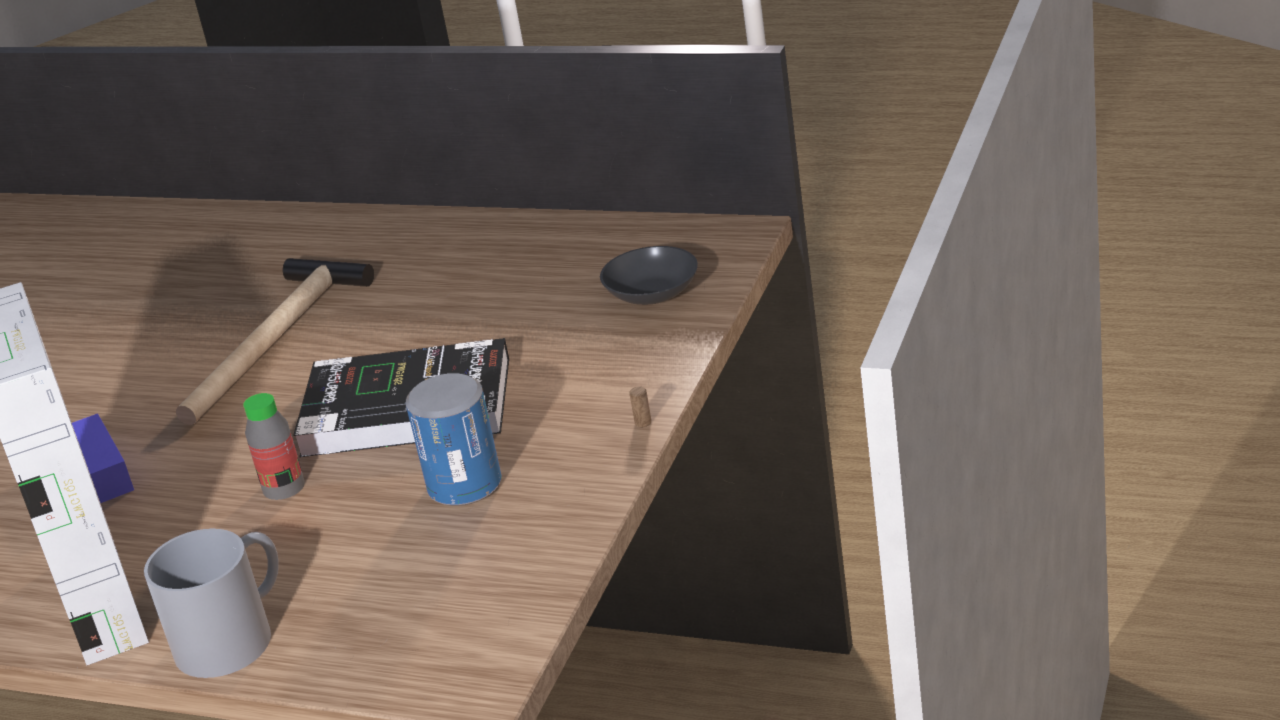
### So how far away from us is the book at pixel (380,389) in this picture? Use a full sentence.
The book at pixel (380,389) lies at roughly 2.05 m from the camera.

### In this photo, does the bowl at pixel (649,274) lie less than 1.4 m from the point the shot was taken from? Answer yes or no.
no

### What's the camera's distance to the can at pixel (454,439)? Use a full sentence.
The can at pixel (454,439) sits 1.85 m from the camera.

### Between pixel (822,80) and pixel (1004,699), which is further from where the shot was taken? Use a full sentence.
Of pixel (1004,699) and pixel (822,80), the more distant from the viewpoint is pixel (822,80).

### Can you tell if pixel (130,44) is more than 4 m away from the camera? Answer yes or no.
yes

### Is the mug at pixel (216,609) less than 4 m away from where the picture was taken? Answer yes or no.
yes

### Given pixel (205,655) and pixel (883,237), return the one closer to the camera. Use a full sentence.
Of pixel (205,655) and pixel (883,237), the one in front from the camera's view is pixel (205,655).

